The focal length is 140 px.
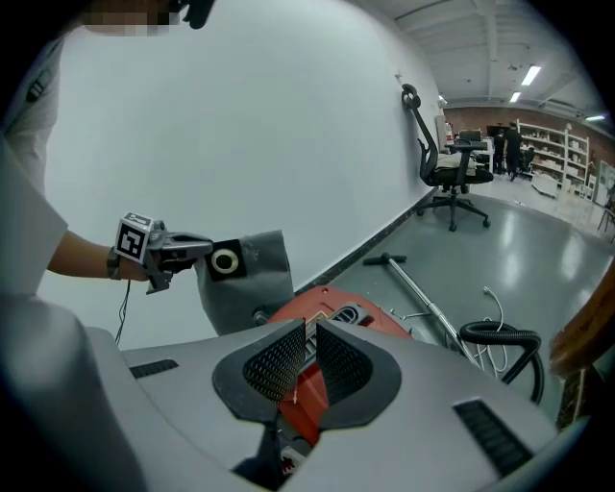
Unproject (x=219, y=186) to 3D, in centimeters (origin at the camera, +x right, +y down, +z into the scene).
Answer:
(-31.1, -20.7, 43.3)

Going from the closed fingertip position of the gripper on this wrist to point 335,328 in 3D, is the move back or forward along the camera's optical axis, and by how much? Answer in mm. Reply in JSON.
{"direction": "back", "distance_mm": 21}

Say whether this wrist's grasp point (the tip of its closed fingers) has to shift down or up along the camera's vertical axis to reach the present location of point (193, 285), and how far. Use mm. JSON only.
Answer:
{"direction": "down", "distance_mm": 99}

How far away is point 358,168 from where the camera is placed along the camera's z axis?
0.728m

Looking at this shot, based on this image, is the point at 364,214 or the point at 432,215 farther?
the point at 432,215

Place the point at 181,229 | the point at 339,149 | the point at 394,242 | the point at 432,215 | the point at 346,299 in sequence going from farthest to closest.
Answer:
1. the point at 432,215
2. the point at 394,242
3. the point at 339,149
4. the point at 181,229
5. the point at 346,299

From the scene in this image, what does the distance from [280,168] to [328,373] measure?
1.996ft

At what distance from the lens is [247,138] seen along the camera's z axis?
16.73 inches

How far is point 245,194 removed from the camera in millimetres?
488

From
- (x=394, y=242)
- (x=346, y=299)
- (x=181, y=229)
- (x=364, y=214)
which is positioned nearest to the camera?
(x=346, y=299)

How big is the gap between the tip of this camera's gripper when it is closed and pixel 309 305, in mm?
128

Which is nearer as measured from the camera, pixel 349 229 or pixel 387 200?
pixel 349 229

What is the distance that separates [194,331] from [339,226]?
889 millimetres

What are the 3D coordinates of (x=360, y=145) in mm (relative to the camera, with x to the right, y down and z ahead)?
(289, -567, 688)

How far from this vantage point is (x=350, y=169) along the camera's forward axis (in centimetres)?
70.0

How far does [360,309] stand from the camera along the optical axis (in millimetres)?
159

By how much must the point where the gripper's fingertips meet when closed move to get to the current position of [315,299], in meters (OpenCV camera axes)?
(0.018, 0.036, 0.127)

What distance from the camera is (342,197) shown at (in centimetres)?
72.9

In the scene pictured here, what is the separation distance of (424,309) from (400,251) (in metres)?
0.463

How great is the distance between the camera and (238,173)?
1.484 ft

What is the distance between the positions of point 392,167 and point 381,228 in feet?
1.491

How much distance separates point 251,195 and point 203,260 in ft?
1.057

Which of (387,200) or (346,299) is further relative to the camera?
(387,200)

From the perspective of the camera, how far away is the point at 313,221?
68.1 centimetres

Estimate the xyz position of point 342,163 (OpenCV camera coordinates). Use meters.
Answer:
(0.169, -0.421, 0.666)

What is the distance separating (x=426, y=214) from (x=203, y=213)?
1669mm

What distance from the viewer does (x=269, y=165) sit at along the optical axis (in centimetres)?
50.0
